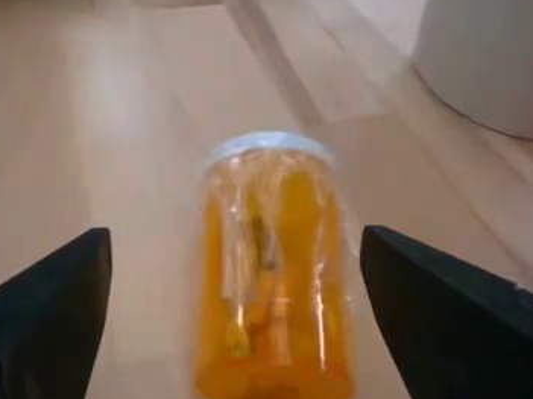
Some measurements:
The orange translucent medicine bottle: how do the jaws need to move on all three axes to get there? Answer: right 0.007 metres; down 0.021 metres; forward 0.000 metres
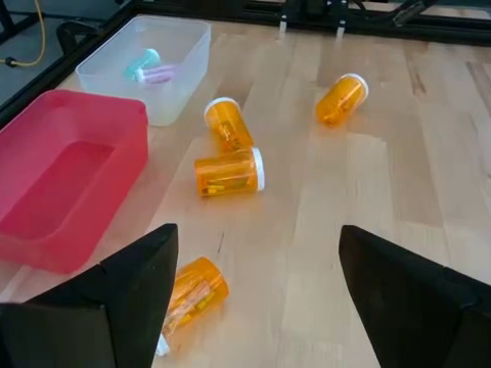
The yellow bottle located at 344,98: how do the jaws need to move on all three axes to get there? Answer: right 0.141 metres; up 0.018 metres; forward 0.351 metres
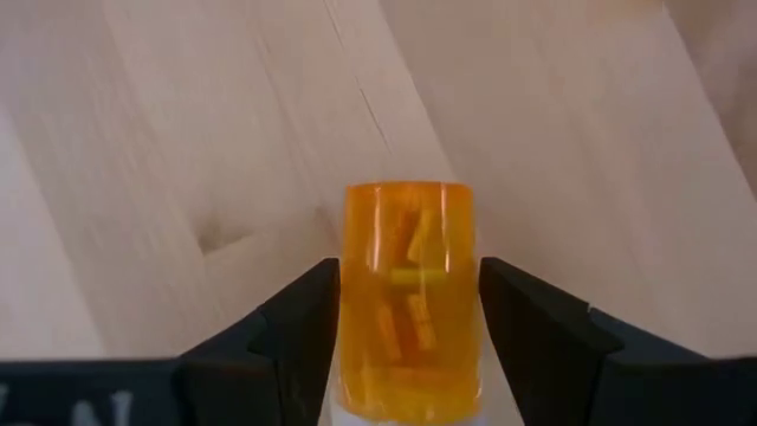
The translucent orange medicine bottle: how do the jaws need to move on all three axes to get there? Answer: left 0.002 metres; down 0.003 metres; back 0.014 metres
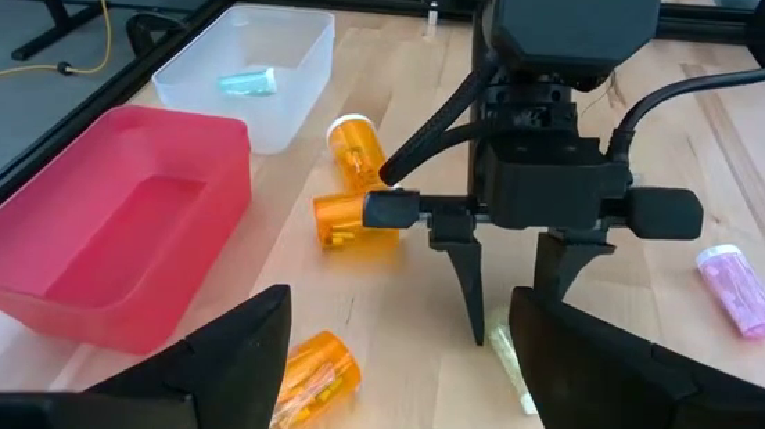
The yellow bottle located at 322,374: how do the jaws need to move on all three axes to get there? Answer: left 0.031 metres; down 0.106 metres; forward 0.117 metres
